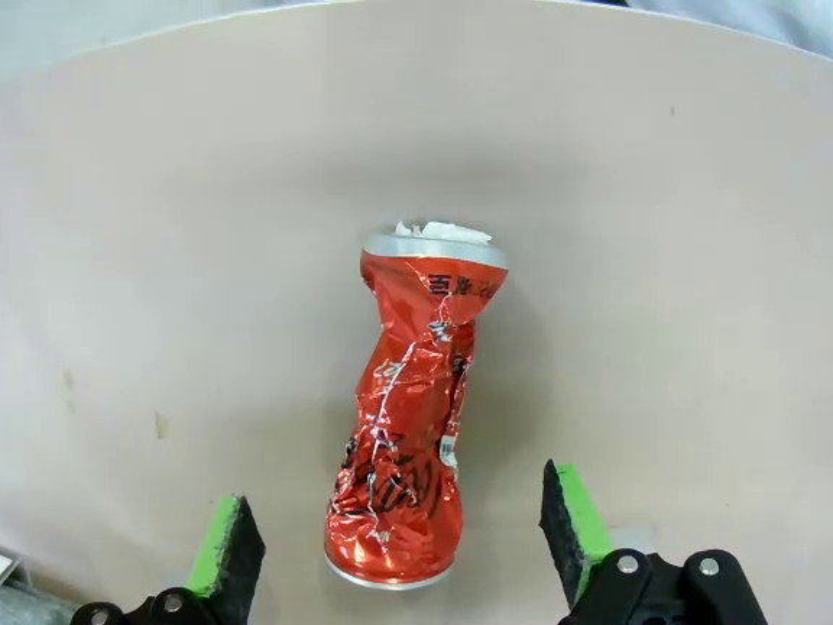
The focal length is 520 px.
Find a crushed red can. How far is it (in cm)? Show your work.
Location: (394, 517)
Edges: (377, 586), (441, 224)
Size in pixels = sqrt((441 - 377)**2 + (586 - 224)**2) = 368 px
Real size ~ 12.6 cm
Depth = focal length * real size / size in pixels = 520 * 12.6 / 368 = 17.8 cm
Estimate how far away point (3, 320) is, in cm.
24.0
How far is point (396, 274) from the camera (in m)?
0.16
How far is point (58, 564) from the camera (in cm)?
26.2
